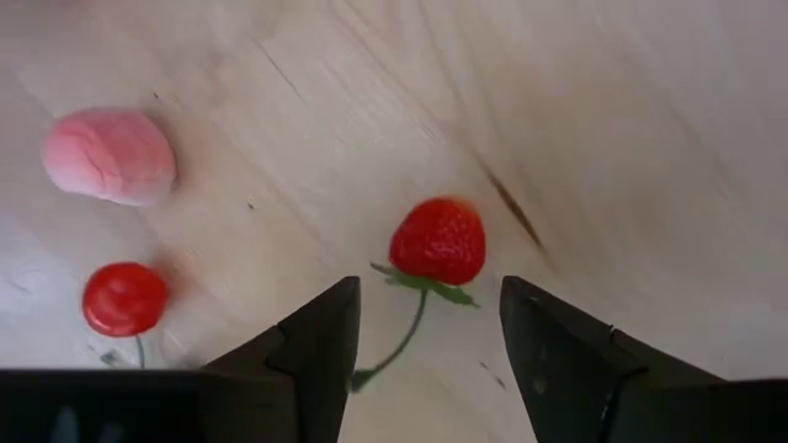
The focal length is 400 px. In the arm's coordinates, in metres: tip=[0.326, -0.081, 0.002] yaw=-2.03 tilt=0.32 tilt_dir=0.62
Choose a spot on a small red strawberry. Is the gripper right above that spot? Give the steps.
Small red strawberry: pixel (440, 240)
Going straight down, the gripper lands at: (440, 285)
Error right in the picture ≈ 0.002 m
Error up in the picture ≈ 0.018 m
Picture right, in the arm's axes = (cos(yaw), sin(yaw)) = (cos(-2.03), sin(-2.03)) = (-0.443, -0.896)
Picture up, in the arm's axes = (-sin(yaw), cos(yaw)) = (0.896, -0.443)
Move = error right × picture right + error up × picture up = 0.002 × (-0.443, -0.896) + 0.018 × (0.896, -0.443) = (0.015, -0.010) m
New position = tip + move = (0.326, -0.081) + (0.015, -0.010) = (0.341, -0.091) m
Length of the move = √(0.015² + (-0.010)²) = 0.018 m
Lined up (within 0.02 m)? 0.018 < 0.02, so yes
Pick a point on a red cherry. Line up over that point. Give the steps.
Red cherry: pixel (123, 297)
Going straight down, the gripper lands at: (440, 285)
Error right in the picture ≈ -0.102 m
Error up in the picture ≈ -0.008 m
Picture right, in the arm's axes = (cos(yaw), sin(yaw)) = (cos(-2.03), sin(-2.03)) = (-0.443, -0.896)
Picture up, in the arm's axes = (-sin(yaw), cos(yaw)) = (0.896, -0.443)
Move = error right × picture right + error up × picture up = -0.102 × (-0.443, -0.896) + (-0.008) × (0.896, -0.443) = (0.038, 0.095) m
New position = tip + move = (0.326, -0.081) + (0.038, 0.095) = (0.364, 0.014) m
Length of the move = √(0.038² + 0.095²) = 0.102 m
Lined up already (within 0.02 m)? 0.102 ≥ 0.02, so no
